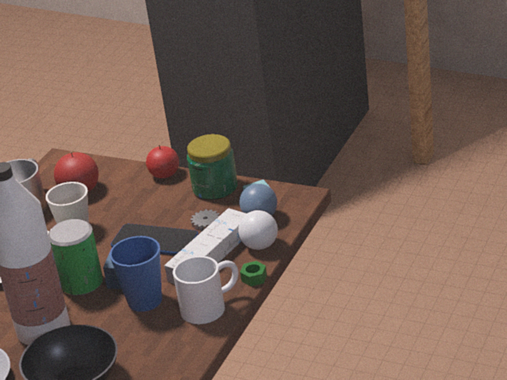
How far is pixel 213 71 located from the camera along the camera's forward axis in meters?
3.38

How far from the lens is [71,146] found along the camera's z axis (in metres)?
4.14

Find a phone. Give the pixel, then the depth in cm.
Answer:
(164, 235), 224.7 cm

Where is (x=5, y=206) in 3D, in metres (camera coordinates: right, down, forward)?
(-0.370, 0.024, 1.914)

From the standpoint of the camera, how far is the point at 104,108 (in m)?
4.33

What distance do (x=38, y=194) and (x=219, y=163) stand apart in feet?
1.12

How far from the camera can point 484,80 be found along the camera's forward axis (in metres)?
4.20

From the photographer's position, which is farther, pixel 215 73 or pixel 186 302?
pixel 215 73

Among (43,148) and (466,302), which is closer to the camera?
(466,302)

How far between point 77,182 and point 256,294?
424 millimetres

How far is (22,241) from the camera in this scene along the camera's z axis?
76.20 inches

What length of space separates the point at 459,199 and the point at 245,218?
5.212ft

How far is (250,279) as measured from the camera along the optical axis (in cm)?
210.2

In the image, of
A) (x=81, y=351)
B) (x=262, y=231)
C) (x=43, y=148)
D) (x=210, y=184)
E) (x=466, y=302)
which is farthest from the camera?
(x=43, y=148)

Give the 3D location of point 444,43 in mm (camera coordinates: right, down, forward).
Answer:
(633, -483, 4235)

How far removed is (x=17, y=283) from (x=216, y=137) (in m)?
0.53

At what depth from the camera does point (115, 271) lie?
2.06 metres

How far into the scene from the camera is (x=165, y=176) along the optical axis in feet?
7.88

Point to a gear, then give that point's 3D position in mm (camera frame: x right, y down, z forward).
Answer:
[203, 219], at (-88, 53, 2272)
